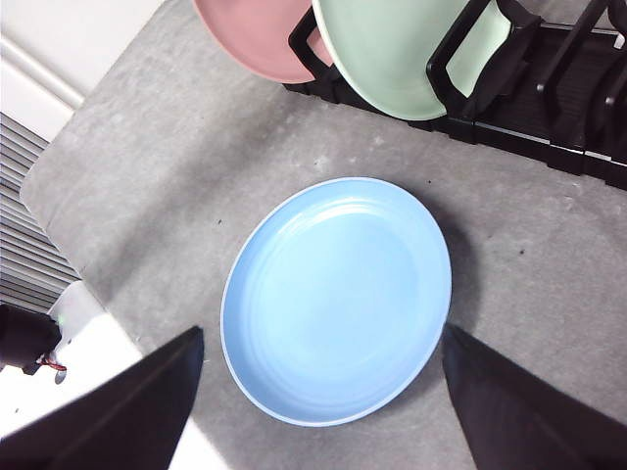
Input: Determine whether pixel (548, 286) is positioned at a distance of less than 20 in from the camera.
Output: Yes
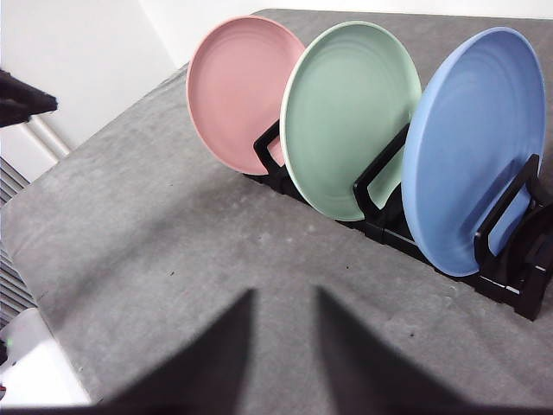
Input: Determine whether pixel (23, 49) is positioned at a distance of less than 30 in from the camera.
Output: No
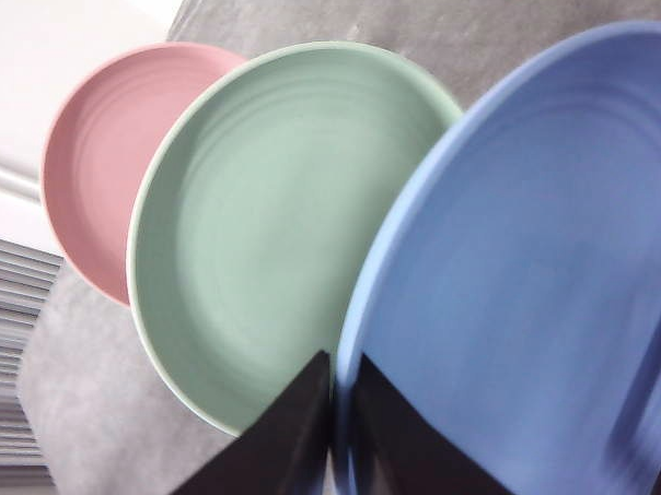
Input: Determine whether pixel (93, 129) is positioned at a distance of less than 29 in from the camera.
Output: Yes
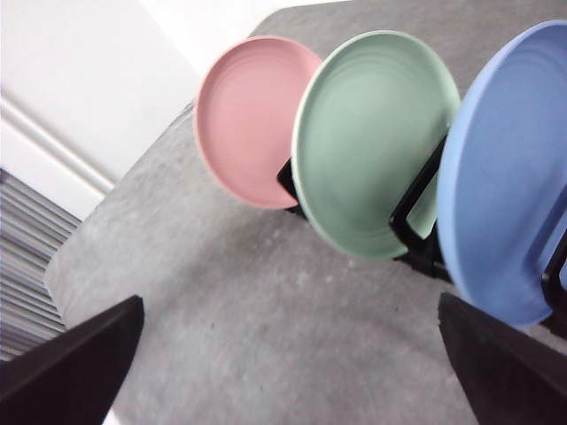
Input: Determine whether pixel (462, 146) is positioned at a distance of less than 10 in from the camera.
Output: Yes
